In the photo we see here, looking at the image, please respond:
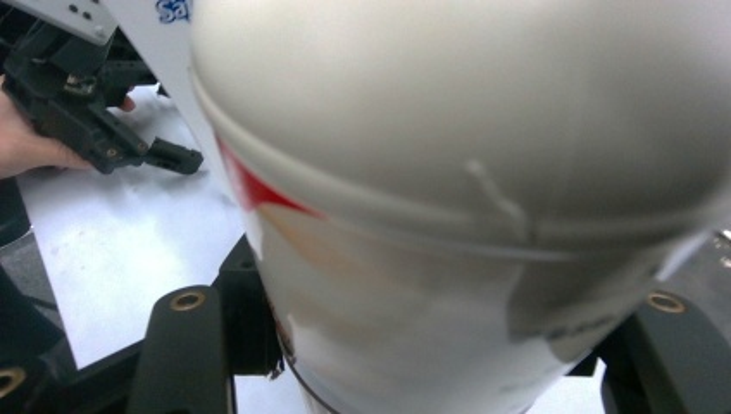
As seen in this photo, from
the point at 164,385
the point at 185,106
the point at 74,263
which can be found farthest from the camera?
the point at 74,263

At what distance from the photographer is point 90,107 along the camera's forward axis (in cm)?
26.6

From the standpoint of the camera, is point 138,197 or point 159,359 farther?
point 138,197

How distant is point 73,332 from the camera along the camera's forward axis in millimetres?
248

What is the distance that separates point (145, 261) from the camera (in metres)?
0.274

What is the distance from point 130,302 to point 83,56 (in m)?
0.170

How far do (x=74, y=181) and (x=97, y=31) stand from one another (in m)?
0.144

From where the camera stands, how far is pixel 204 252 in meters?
0.275

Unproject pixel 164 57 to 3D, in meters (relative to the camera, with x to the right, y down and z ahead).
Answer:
(-0.104, -0.077, 0.193)

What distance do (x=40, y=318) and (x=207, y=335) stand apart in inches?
19.92

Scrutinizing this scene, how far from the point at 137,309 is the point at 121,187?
0.116 m

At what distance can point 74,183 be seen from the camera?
31.8 centimetres

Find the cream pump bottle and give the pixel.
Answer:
(466, 173)

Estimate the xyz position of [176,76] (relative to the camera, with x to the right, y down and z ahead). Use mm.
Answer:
(-102, -70, 202)

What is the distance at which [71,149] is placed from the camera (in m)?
0.262

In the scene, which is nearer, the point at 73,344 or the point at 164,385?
the point at 164,385

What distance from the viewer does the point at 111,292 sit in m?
0.262

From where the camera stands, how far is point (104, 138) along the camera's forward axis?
0.265m
